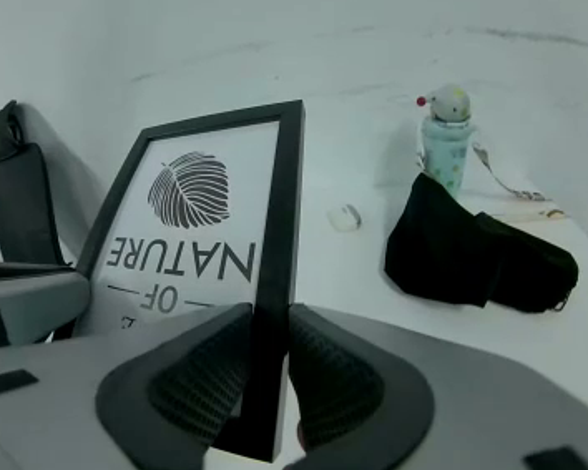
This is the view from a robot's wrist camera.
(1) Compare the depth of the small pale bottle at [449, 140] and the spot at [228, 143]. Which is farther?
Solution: Looks like the small pale bottle at [449, 140].
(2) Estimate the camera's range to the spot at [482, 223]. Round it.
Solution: 0.31 metres.
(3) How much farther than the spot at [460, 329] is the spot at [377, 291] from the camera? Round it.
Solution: Depth difference is 0.06 metres.
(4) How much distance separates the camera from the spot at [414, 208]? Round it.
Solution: 0.37 metres from the camera.
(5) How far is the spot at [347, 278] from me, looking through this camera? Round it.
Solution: Estimated at 0.36 metres.
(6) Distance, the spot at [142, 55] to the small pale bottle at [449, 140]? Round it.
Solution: About 0.61 metres apart.
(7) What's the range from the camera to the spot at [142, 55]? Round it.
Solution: 0.38 metres from the camera.
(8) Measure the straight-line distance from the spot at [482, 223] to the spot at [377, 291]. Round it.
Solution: About 0.17 metres, straight-line.
